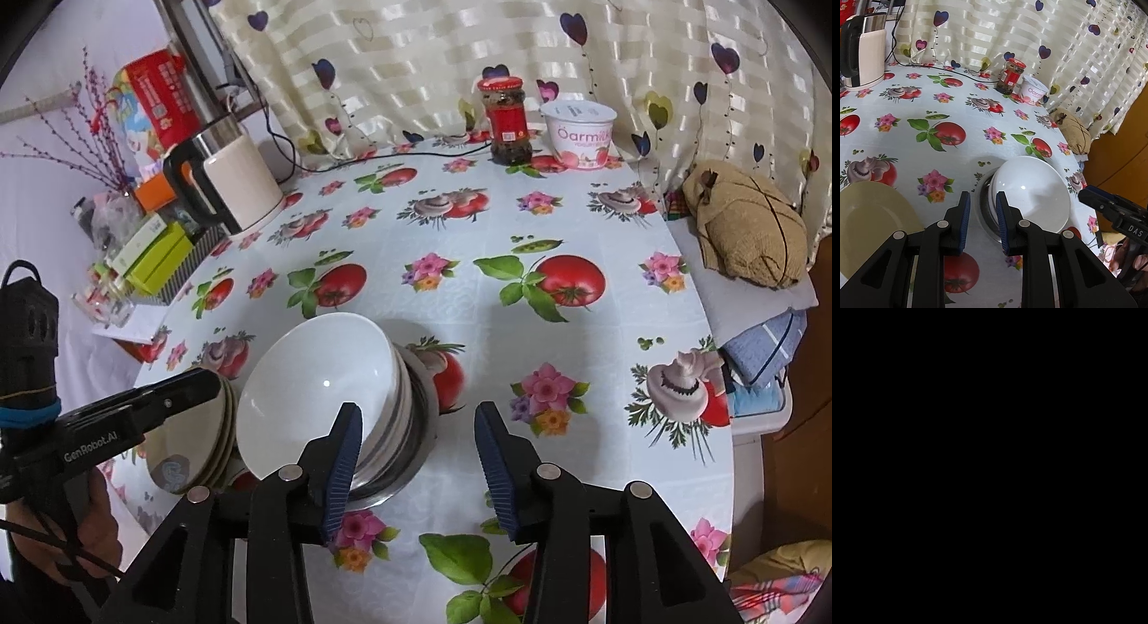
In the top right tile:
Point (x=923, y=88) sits 35.3cm from the camera.
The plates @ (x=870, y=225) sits 11.8cm from the camera.
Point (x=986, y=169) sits 26.9cm from the camera.
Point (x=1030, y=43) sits 46.8cm from the camera.
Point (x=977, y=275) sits 15.0cm from the camera.
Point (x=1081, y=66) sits 51.8cm from the camera.
